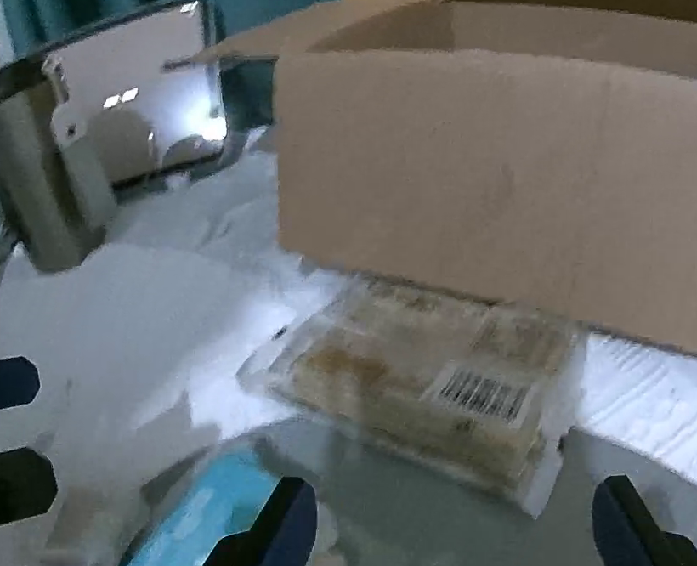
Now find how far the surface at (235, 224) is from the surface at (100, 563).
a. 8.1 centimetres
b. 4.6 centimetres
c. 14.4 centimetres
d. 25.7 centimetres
d
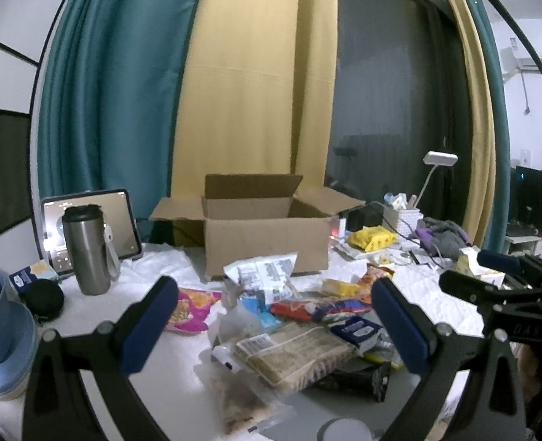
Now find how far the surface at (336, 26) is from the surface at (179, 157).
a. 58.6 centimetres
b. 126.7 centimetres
a
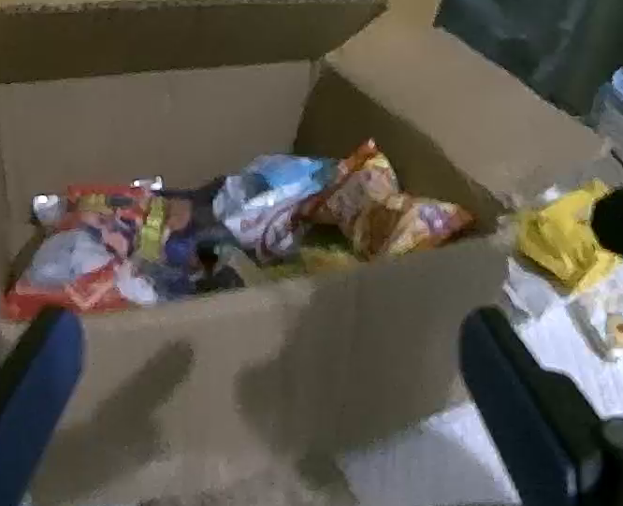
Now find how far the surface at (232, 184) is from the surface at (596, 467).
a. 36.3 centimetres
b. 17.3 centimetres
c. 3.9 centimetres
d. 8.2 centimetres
a
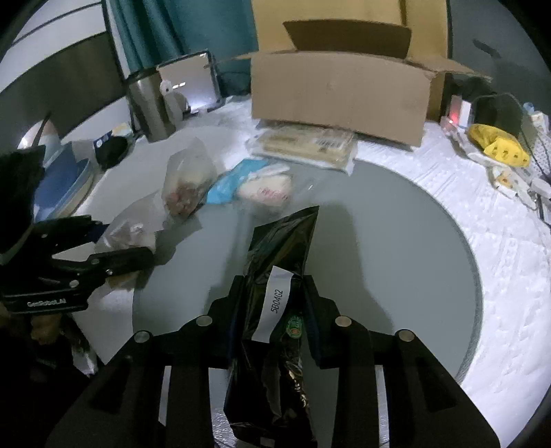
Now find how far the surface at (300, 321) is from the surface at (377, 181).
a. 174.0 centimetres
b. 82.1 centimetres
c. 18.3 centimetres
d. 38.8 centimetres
c
